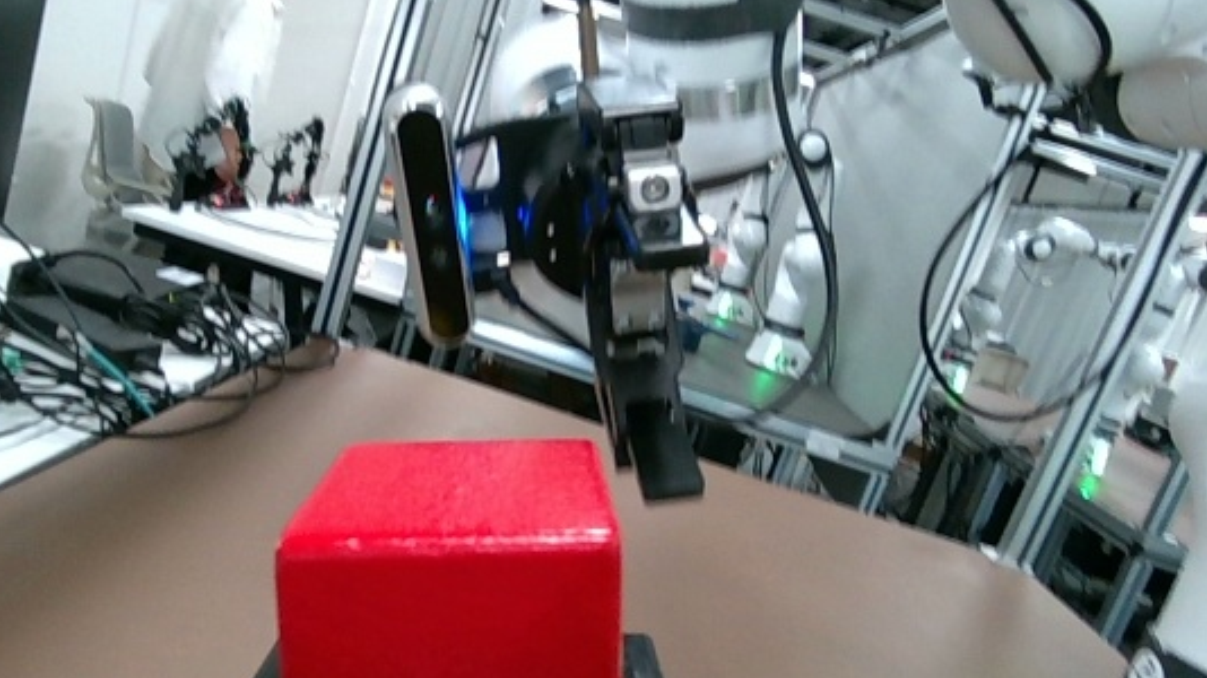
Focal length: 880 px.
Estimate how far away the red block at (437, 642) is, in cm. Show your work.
True span ≈ 4.5 cm
Opposite edges: (282, 645), (621, 639)
Apparent span = √((621 - 282)² + (645 - 639)²) = 339 px
Depth = focal length × true span / apparent span = 880 × 4.5 / 339 = 11.7 cm
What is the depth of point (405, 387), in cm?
140.7
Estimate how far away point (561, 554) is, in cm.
11.3
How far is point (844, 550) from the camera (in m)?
1.252
